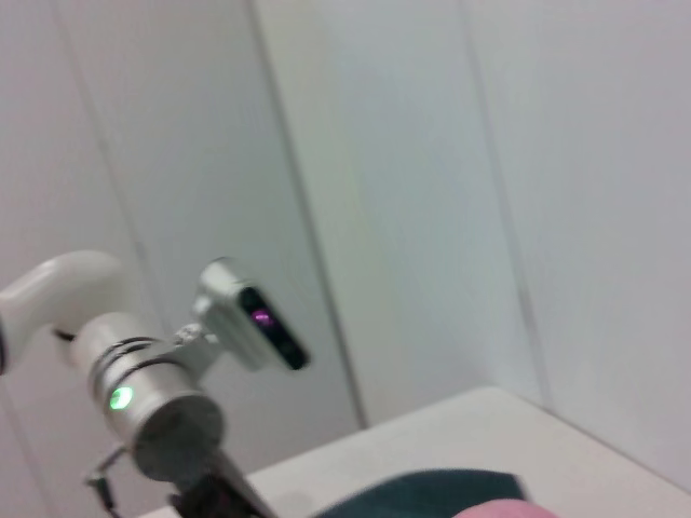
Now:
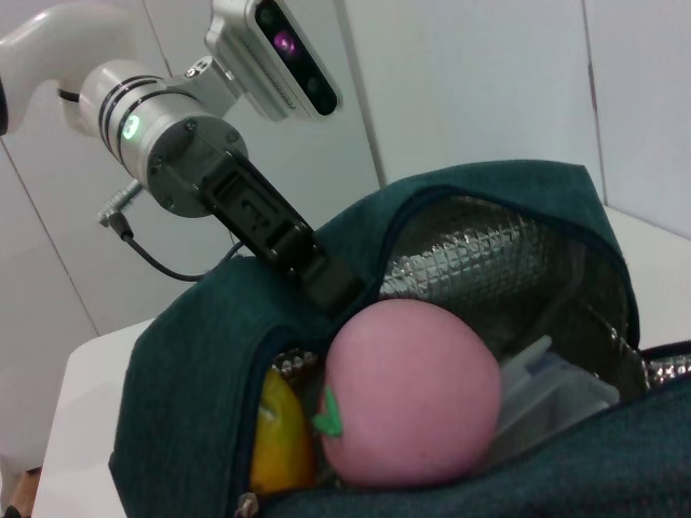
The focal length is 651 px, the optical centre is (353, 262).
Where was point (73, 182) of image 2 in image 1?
[39, 360]
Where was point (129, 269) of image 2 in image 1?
[86, 446]
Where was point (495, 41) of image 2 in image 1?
[442, 258]
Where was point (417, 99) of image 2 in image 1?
[376, 291]
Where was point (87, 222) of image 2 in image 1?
[49, 399]
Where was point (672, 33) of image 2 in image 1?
[589, 280]
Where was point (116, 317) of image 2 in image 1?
[68, 498]
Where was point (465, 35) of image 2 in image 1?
[417, 248]
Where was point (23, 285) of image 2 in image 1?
out of view
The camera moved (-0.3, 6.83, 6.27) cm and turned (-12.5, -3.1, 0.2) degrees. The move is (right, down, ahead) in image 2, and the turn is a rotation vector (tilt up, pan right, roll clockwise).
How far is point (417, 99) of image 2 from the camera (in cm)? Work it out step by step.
In image 1: (376, 291)
Lens distortion: small
Without the rotation = (376, 291) rotated by (12.5, 3.1, -0.2) degrees = (412, 147)
Parallax in y = 147 - 99 = 48 px
Pixels from centre = 147 - 262 = -115 px
Depth = (focal length · move down - pixels from centre · move ahead) / parallax = (651 · 6.83 - (-115) · 6.27) / 48 = (4446.33 - (-721.05)) / 48 = 5167.38 / 48 = 107.7 cm
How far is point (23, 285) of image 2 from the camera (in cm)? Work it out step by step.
In image 1: out of view, so can't triangulate
Depth by eye ≈ 149.1 cm
